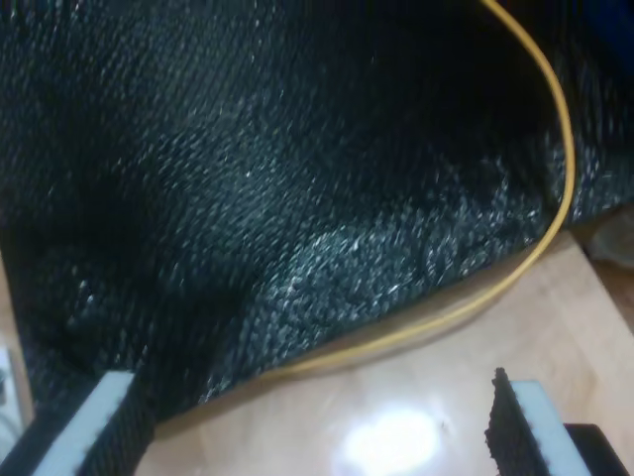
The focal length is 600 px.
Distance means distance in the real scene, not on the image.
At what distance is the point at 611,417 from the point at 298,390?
0.206 meters

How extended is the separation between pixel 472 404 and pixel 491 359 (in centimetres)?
3.4

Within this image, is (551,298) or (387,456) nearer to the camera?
(387,456)

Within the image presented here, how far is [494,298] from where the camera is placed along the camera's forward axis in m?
0.428

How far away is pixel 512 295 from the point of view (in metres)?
0.429

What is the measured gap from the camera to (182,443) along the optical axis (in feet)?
1.295

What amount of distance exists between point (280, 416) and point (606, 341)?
0.228 meters

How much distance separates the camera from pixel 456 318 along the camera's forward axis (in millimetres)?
423

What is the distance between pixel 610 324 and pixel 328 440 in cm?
21.0

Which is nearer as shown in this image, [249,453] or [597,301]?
[249,453]

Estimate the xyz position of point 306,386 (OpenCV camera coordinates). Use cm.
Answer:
(-1.2, 10.1, 40.7)

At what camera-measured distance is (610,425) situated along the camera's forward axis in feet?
1.300

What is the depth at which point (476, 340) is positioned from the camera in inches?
16.43

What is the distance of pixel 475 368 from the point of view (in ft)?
1.347

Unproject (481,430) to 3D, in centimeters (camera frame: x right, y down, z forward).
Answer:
(10.3, 12.7, 39.6)

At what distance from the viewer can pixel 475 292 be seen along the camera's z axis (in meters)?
0.429
